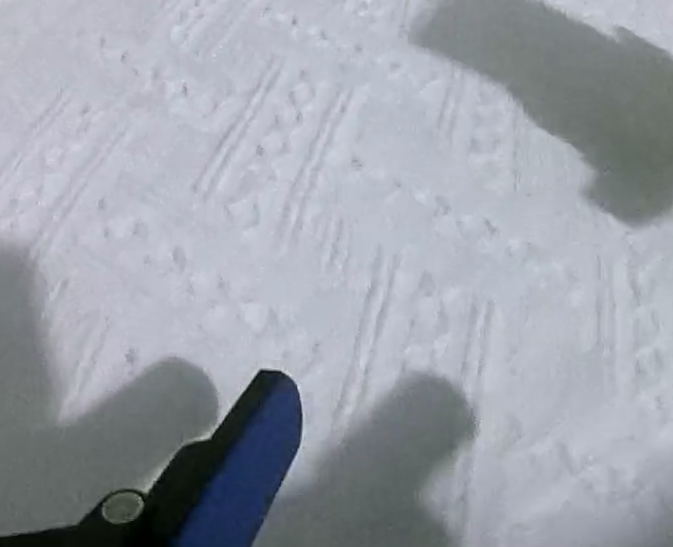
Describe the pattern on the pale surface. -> It has pairs of parallel lines and rows of small dimples.
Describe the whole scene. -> A pale white surface with a faint raised or pressed pattern fills the view. A black and blue gripper finger reaches in from the bottom left, and soft grey shadows fall across the surface from several sides.
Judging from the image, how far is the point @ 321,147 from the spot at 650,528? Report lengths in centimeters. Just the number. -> 17.1
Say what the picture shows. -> The picture shows a close-up of a gripper finger over a white, textured surface with grey shadows on it.
